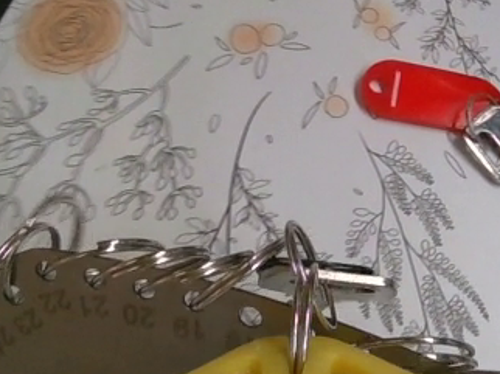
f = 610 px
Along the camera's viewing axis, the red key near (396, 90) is 8in out.
